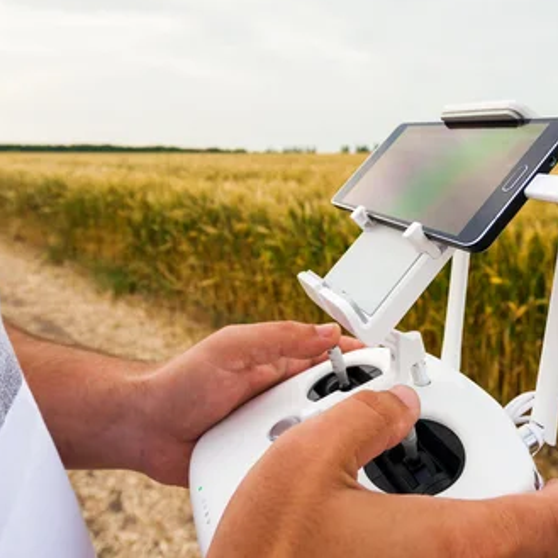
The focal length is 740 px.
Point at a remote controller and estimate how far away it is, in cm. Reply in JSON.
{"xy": [441, 433], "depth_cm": 33.3}
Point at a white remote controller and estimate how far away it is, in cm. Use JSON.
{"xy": [394, 357], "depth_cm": 35.2}
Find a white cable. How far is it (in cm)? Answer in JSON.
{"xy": [526, 406], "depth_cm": 38.5}
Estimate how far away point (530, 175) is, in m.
0.313
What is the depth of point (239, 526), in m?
0.232
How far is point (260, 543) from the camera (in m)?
0.229
